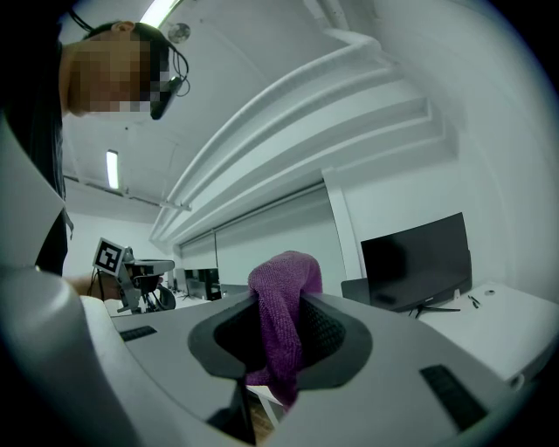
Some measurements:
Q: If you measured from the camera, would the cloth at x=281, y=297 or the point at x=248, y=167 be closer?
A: cloth at x=281, y=297
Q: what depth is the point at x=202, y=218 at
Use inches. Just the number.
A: 72.1
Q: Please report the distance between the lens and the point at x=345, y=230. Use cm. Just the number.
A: 77.9
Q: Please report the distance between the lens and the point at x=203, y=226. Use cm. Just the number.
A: 180.3
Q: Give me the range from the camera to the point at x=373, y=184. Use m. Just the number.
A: 0.733
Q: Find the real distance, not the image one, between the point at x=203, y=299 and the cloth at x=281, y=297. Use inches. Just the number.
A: 77.1
